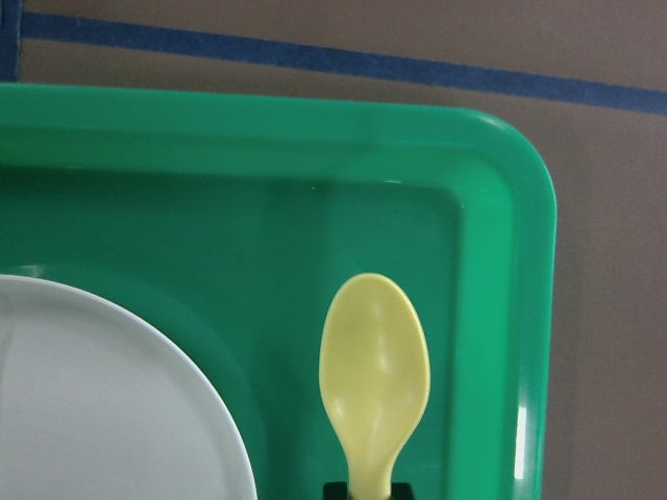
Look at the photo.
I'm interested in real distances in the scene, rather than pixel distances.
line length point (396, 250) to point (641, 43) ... 13.4 centimetres.
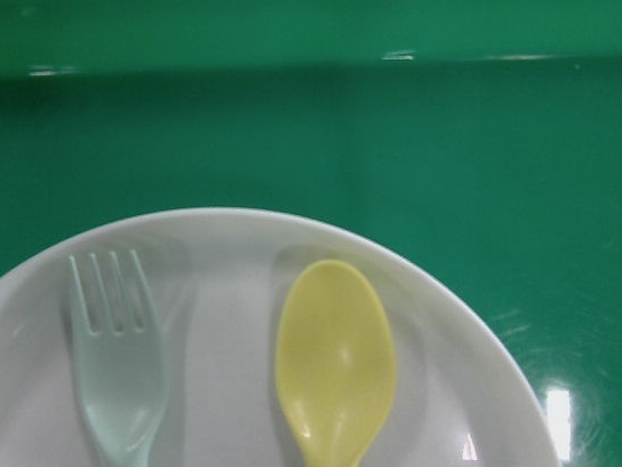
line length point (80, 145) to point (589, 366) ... 16.8 centimetres.
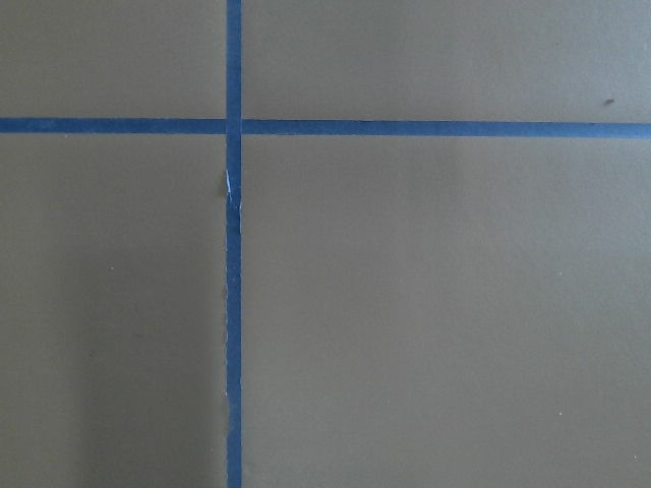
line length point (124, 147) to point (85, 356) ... 13.5 centimetres.
